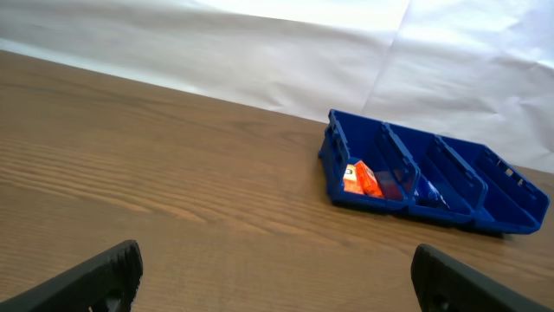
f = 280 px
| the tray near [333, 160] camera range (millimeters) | 410 |
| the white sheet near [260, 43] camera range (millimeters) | 542 |
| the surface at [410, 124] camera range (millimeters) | 613 |
